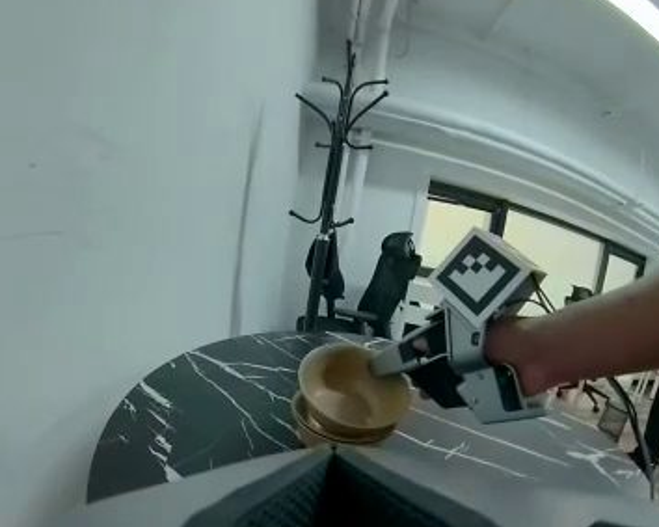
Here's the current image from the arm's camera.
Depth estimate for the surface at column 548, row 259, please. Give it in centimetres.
271.4 centimetres
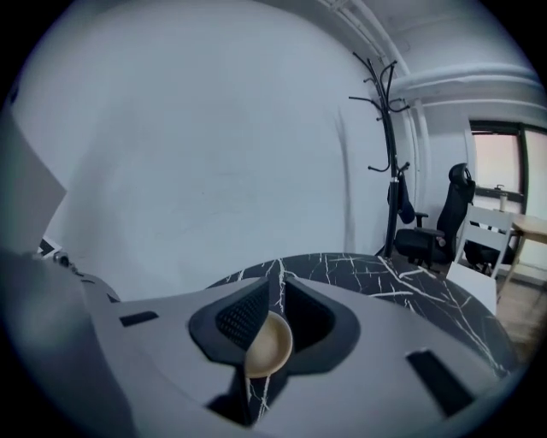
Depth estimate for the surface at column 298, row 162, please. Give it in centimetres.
63.2 centimetres
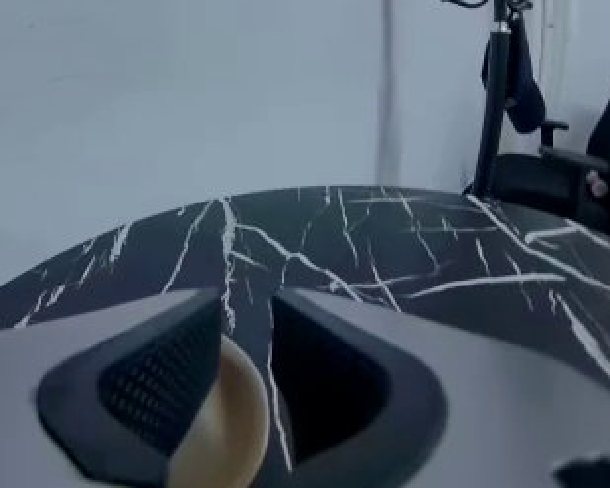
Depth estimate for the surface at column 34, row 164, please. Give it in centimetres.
32.2 centimetres
